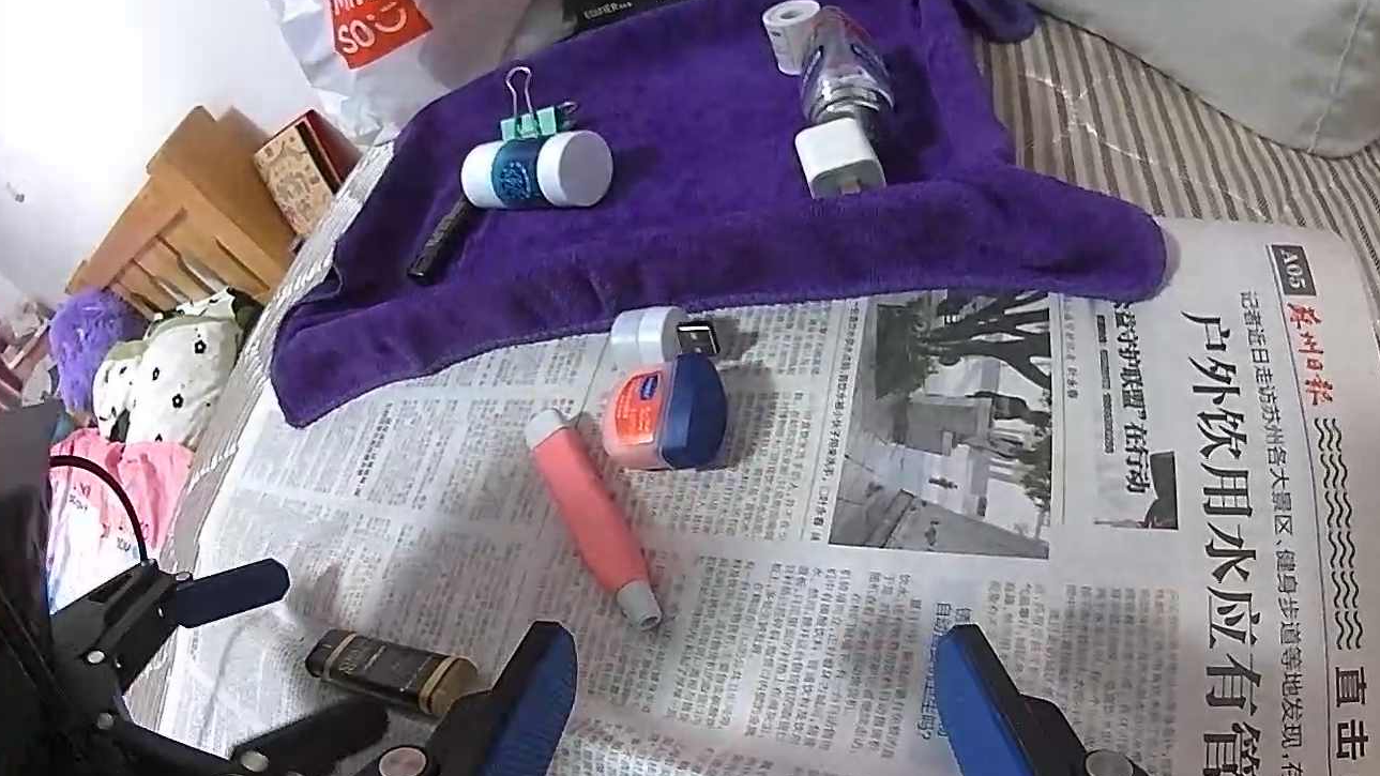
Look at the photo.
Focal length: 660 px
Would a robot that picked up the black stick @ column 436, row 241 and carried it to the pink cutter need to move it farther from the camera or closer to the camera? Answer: closer
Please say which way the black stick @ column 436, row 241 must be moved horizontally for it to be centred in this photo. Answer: right
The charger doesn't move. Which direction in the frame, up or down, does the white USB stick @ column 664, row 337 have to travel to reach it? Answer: up
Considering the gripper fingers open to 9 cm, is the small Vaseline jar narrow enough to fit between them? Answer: Yep.
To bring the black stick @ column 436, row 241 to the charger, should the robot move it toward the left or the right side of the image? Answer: right
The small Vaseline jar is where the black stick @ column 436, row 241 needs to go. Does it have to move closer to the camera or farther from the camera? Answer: closer
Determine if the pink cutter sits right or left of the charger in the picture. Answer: left
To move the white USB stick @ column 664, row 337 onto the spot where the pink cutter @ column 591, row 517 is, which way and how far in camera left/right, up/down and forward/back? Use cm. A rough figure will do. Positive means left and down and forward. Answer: (2, 6, -1)
